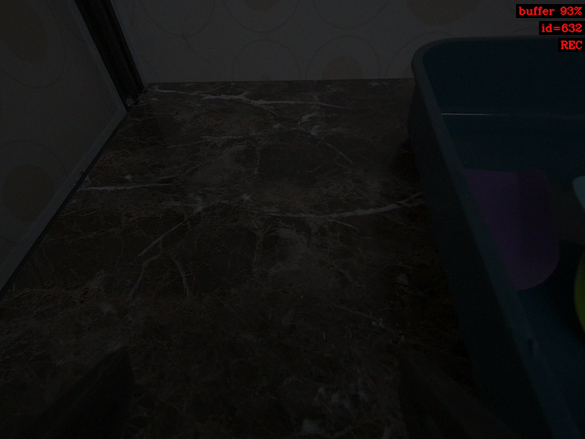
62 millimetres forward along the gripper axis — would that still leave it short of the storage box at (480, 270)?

nope

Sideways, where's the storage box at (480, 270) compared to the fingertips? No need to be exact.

right by 95 millimetres

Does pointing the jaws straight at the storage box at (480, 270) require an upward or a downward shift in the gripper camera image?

up

